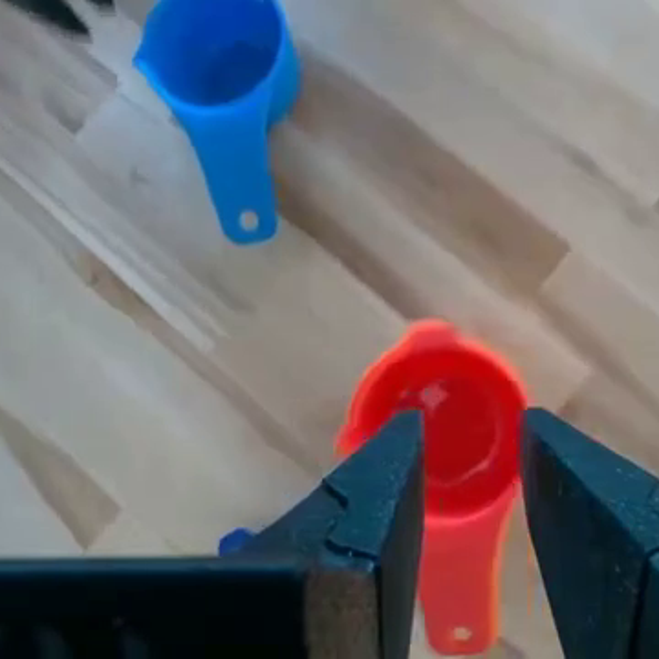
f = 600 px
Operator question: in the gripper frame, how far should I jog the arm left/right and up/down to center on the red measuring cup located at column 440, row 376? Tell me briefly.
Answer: Shift 0.2 cm left and 6.3 cm down.
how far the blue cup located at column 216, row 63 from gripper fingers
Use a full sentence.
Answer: The separation between the fingertips and the blue cup located at column 216, row 63 measures 32.4 cm.
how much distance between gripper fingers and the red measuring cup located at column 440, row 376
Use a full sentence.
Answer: The red measuring cup located at column 440, row 376 lies roughly 17.3 cm from the fingertips.
